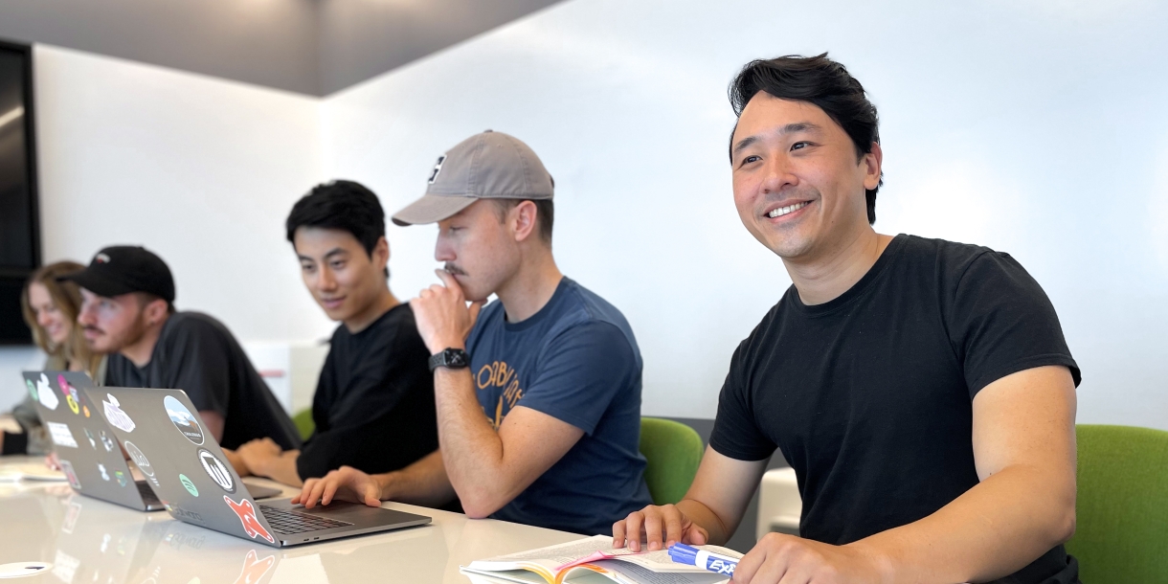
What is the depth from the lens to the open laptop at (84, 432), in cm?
185.5
